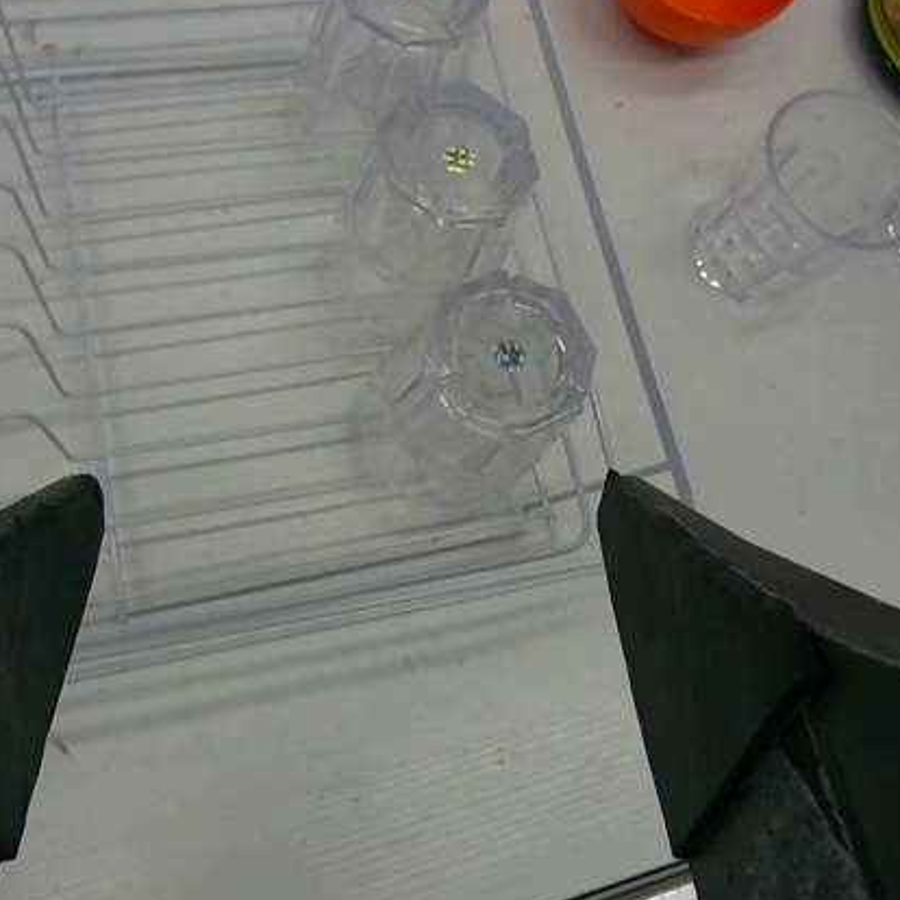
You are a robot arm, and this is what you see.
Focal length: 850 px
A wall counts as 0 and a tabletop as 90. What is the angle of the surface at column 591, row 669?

90°

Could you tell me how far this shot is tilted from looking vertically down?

18°

